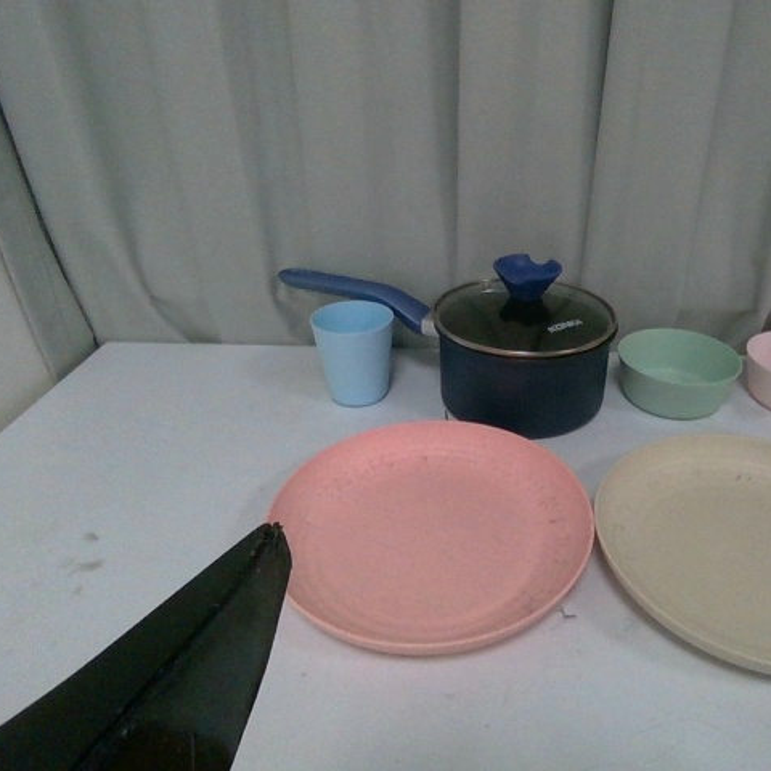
- lateral delta fingertips to the pink plate at (432,532)
- 4.2 cm to the left, approximately.
- What is the forward (approach-axis) distance from the jaw tips to the pink plate at (432,532)?
- It's 27.3 cm.
- Wrist camera view: which way, up or down, to aim the gripper at the pink plate at (432,532)?
- Down, in the image.
